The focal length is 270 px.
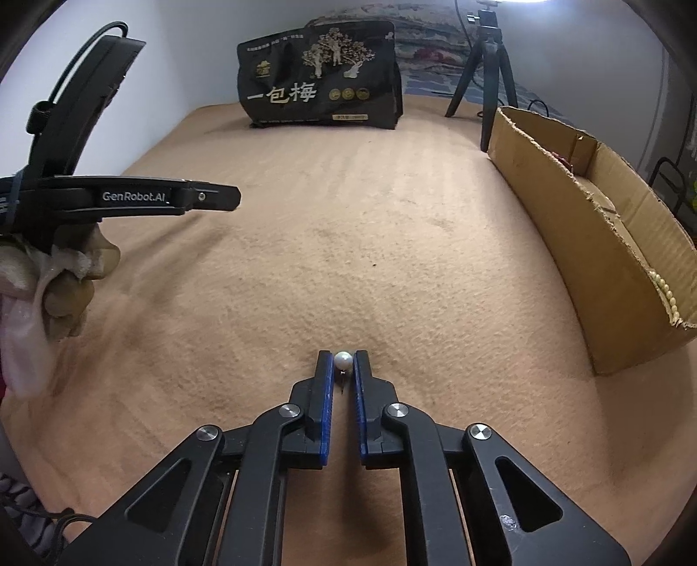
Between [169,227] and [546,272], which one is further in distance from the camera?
[169,227]

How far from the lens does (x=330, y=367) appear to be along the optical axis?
0.360 feet

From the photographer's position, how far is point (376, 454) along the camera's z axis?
0.066 meters

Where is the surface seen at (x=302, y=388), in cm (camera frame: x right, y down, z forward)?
(-1.5, 3.8, 9.8)

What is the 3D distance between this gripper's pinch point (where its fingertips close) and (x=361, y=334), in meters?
0.017

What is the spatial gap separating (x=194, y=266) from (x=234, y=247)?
33mm

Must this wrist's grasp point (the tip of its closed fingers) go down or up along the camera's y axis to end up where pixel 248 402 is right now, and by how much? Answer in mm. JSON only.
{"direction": "down", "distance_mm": 18}

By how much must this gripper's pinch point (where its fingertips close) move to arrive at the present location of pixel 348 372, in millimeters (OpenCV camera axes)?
(2, 3, -7)

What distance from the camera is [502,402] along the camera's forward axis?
0.103 m

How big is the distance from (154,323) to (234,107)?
544mm

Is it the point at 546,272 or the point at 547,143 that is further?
the point at 547,143

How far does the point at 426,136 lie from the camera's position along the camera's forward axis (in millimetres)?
276

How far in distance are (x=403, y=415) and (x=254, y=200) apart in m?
0.202

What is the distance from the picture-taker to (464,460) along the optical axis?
0.062 m

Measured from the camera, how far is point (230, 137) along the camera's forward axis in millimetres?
336

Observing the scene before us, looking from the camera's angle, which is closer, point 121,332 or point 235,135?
point 121,332

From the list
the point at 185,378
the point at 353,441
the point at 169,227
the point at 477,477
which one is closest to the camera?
the point at 477,477

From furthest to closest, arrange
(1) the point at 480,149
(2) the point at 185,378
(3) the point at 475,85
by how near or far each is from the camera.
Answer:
1. (3) the point at 475,85
2. (1) the point at 480,149
3. (2) the point at 185,378

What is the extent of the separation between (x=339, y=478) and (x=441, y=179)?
0.231 metres

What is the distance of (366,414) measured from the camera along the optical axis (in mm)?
79

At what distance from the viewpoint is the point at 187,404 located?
0.115 meters

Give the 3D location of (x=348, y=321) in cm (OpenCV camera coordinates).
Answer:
(0.3, 1.6, 13.7)

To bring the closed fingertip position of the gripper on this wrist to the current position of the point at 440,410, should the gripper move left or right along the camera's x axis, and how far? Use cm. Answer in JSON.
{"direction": "right", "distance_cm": 4.3}

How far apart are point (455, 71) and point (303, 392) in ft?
3.913

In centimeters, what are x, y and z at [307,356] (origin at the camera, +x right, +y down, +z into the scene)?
(-1.7, 3.3, 12.8)

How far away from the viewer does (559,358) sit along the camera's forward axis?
109 millimetres

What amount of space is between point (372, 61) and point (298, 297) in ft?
0.989
